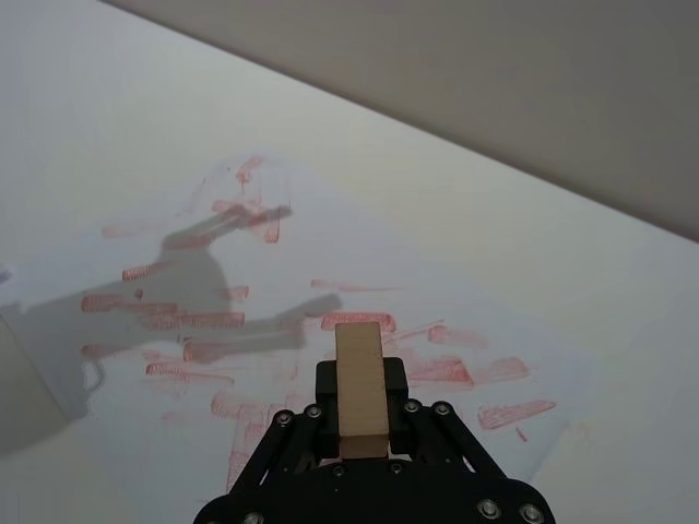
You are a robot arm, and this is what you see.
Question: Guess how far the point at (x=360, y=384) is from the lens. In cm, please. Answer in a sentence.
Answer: From the viewpoint of this photo, the point at (x=360, y=384) is 15.0cm away.

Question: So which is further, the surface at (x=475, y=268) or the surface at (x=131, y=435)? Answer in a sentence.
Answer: Seen from the camera, of the surface at (x=475, y=268) and the surface at (x=131, y=435) the further one is the surface at (x=475, y=268).

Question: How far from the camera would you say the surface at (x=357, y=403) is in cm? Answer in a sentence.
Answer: In camera coordinates, the surface at (x=357, y=403) has a depth of 14.6cm.

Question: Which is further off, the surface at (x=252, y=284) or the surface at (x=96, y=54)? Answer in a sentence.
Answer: Depth comparison of the surface at (x=252, y=284) and the surface at (x=96, y=54): the farther is the surface at (x=96, y=54).

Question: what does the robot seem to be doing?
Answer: it seems to be using the block it's holding to make red marks on paper.

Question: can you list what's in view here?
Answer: a black gripper, a wooden block, a sheet of paper with red marks, a white surface and some shadows.

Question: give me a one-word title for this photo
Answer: smudges

